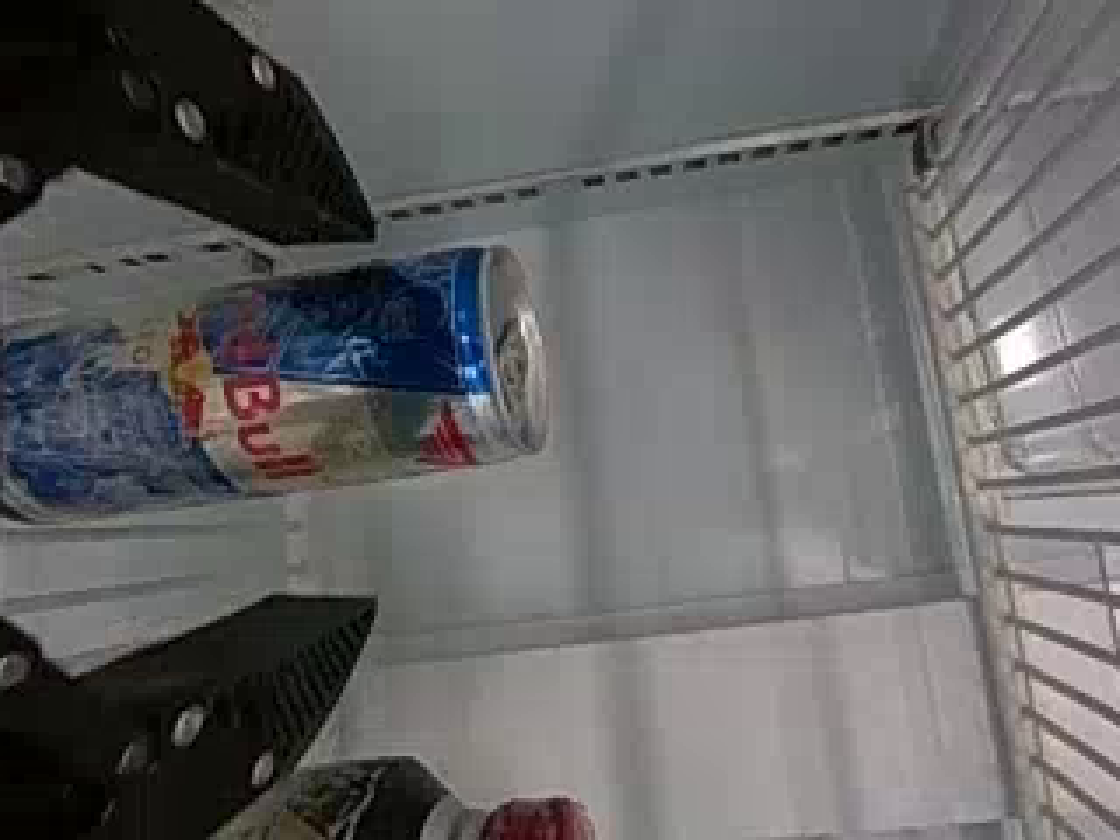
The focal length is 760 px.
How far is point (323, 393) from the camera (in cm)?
16.3
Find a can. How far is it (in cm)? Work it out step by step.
Position in the image: (348, 376)
Edges: (250, 284), (282, 492)
Size in pixels = √((282 - 250)² + (492 - 284)²) = 210 px
True size ≈ 4.8 cm
Distance from the camera = focal length · true size / size in pixels = 760 · 4.8 / 210 = 17.4 cm
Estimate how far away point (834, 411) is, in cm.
32.5
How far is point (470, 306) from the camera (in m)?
0.16
